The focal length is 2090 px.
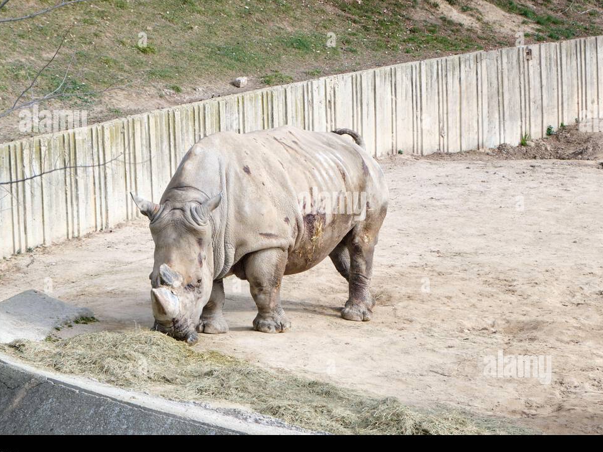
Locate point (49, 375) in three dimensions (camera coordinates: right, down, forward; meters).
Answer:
(-1.67, 0.99, 13.90)

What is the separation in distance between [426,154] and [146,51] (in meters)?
5.46

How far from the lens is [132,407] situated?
1261 centimetres

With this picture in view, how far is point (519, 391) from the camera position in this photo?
54.6 ft

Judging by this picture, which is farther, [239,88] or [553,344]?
[239,88]

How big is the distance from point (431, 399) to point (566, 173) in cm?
1987

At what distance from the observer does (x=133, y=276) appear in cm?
2364

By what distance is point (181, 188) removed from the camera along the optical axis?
1775 centimetres

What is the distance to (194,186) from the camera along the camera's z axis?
58.4 ft

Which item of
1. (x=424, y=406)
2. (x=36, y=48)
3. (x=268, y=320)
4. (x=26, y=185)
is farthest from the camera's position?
(x=36, y=48)

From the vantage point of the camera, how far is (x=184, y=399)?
14.4 metres

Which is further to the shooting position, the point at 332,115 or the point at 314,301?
the point at 332,115

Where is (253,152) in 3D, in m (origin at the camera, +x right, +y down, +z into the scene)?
(-0.44, -0.67, 18.98)

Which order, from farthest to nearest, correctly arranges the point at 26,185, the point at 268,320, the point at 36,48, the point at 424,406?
the point at 36,48 > the point at 26,185 > the point at 268,320 > the point at 424,406

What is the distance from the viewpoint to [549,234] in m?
28.0

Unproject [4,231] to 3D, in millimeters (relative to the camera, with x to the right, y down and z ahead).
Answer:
(-3546, 68, 25054)

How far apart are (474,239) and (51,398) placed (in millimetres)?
15043

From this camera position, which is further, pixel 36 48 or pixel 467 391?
pixel 36 48

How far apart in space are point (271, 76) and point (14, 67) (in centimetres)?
684

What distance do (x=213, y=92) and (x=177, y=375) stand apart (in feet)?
67.9

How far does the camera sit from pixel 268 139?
19791 mm

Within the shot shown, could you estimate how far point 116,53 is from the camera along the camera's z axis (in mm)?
36468

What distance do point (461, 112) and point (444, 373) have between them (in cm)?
2182
